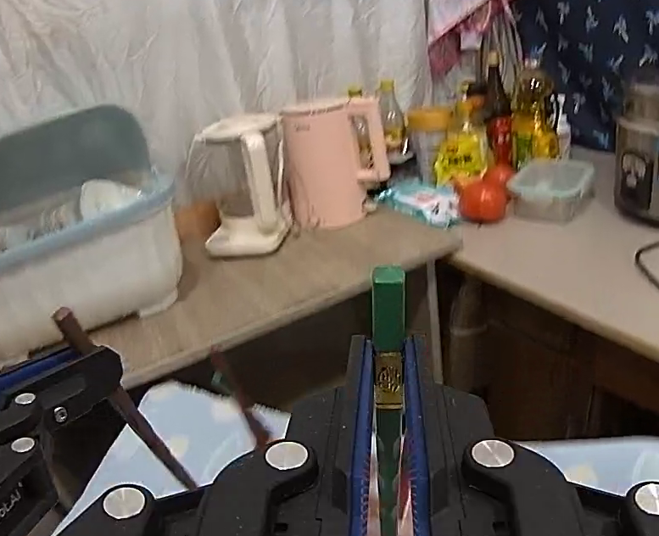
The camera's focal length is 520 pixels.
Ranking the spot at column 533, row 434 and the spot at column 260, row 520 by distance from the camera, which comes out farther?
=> The spot at column 533, row 434
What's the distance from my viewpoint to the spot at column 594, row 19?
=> 103.2 centimeters
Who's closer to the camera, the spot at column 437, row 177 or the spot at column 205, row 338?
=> The spot at column 205, row 338
